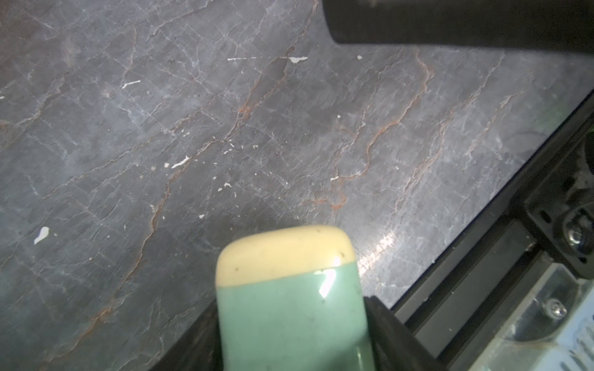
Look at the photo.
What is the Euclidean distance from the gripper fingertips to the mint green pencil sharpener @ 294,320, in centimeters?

3

